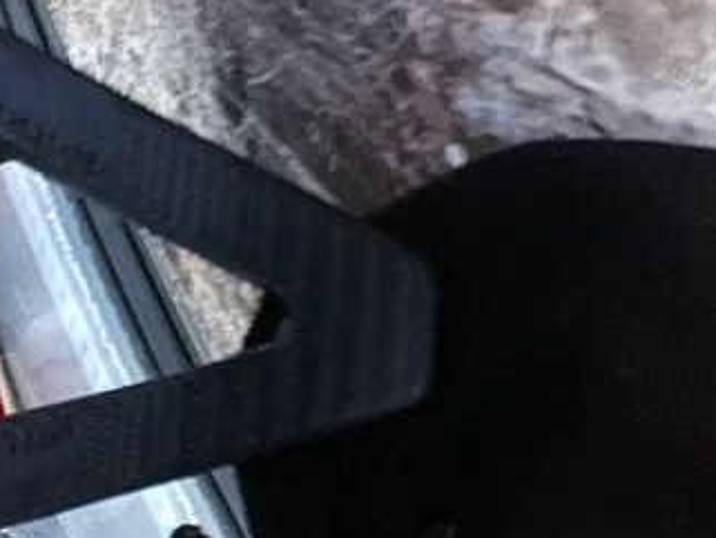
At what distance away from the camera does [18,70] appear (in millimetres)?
65

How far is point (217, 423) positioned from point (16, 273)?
13.27 inches

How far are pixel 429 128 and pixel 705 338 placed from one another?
43 millimetres

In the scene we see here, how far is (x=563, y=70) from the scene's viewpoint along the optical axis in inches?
2.88

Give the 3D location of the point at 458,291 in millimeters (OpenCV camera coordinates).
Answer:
(12, 3, 88)

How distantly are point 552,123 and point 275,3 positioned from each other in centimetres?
5.2

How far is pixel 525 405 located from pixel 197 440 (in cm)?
3.7

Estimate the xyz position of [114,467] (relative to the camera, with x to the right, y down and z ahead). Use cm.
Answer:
(-2.2, 1.8, 6.6)

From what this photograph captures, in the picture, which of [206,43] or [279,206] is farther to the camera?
[206,43]

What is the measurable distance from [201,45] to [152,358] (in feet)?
0.38

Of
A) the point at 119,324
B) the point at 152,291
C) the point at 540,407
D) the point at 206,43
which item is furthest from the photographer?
the point at 119,324

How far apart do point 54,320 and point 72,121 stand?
0.27 metres

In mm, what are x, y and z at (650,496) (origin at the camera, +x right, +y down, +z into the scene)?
(30, 24, 73)

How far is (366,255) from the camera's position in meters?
0.07

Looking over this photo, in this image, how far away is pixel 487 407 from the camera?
8.8 cm

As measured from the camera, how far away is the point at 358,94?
0.331 feet

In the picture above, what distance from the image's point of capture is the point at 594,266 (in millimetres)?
74

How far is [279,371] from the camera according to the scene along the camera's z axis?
72mm

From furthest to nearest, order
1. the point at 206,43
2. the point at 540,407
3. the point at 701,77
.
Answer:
the point at 206,43 > the point at 540,407 > the point at 701,77

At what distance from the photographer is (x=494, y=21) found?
7.8 centimetres

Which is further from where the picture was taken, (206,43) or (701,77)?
(206,43)

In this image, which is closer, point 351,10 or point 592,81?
point 592,81

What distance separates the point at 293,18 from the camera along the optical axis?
0.352 ft
